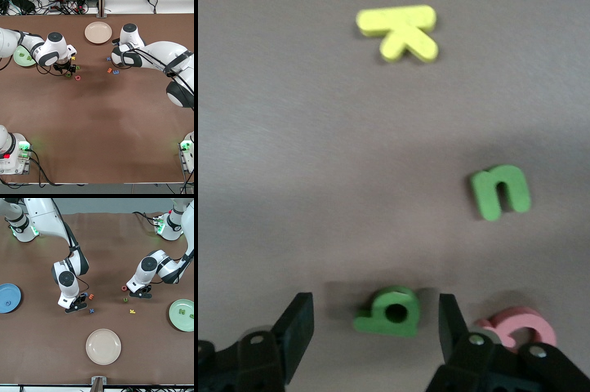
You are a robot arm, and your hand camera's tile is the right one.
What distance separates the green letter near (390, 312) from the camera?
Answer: 16.2 centimeters.
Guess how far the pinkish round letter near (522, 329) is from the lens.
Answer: 16.2 centimeters.
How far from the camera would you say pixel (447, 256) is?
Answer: 15.9 centimeters.
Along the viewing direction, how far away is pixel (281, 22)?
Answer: 14.5 centimeters.
